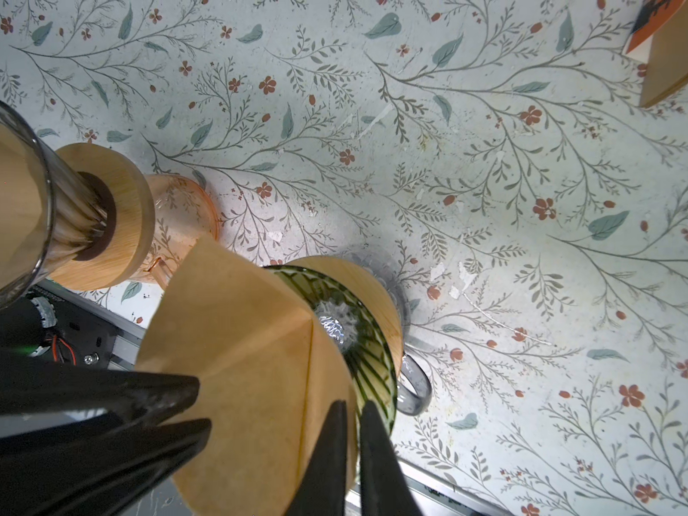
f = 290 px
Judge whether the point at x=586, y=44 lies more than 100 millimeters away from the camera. yep
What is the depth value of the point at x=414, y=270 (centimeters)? 26.7
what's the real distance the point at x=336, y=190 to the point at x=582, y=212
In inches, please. 8.5
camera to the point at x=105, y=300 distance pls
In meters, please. 0.336
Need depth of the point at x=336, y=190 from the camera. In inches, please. 10.9
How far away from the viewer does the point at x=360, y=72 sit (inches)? 10.5
